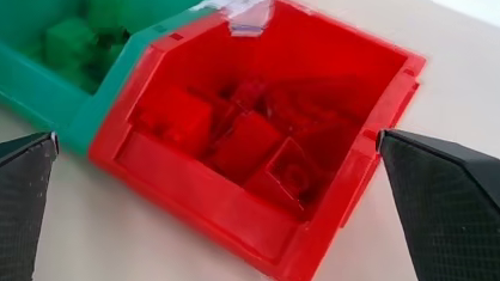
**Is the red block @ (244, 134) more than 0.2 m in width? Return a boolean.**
false

